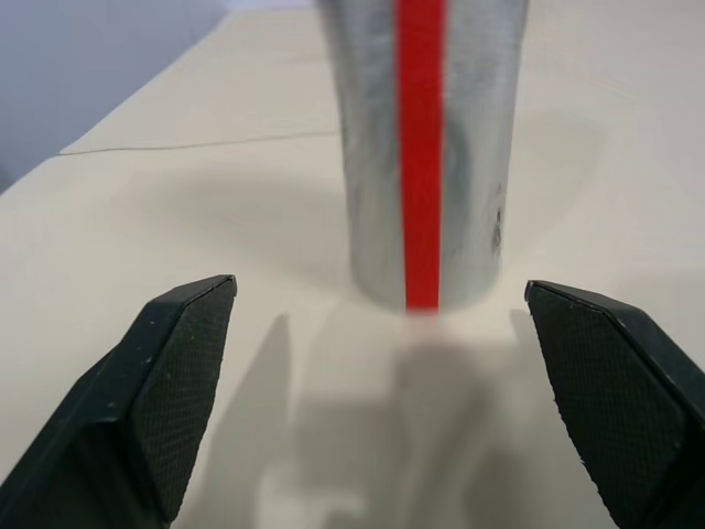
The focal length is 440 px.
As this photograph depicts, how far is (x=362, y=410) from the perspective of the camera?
0.396 feet

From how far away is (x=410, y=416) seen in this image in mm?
117

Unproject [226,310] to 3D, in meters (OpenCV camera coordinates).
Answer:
(-0.028, 0.010, 0.098)

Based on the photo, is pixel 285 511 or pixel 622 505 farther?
pixel 285 511

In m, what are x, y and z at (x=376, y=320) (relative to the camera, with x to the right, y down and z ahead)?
(0.008, 0.018, 0.143)

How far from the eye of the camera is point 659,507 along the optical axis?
61 millimetres

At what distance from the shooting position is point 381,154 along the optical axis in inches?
3.72

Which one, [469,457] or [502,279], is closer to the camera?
[469,457]

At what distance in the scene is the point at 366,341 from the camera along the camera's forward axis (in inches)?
5.43

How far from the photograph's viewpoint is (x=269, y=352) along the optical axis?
0.464ft

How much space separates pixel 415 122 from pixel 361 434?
81 millimetres

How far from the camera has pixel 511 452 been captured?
10.3 centimetres

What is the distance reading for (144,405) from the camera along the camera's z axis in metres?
0.060

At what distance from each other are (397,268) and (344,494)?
0.065 metres

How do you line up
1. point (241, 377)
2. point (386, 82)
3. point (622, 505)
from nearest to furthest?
point (622, 505), point (386, 82), point (241, 377)

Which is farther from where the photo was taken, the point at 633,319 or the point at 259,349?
the point at 259,349

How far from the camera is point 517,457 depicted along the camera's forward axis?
10.2 cm

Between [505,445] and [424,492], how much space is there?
0.023 meters

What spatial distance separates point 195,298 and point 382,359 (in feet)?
0.222

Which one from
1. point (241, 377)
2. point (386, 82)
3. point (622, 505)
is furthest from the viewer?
point (241, 377)

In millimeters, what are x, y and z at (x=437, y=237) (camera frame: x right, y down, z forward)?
(25, -8, 125)

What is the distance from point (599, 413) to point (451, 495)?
4.4 centimetres
